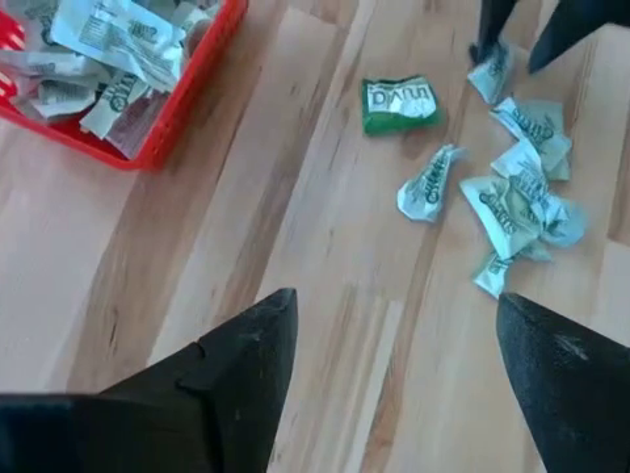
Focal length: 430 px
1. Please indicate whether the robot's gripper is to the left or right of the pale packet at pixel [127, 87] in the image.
right
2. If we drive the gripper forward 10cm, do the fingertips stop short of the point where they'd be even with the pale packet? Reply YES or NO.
YES
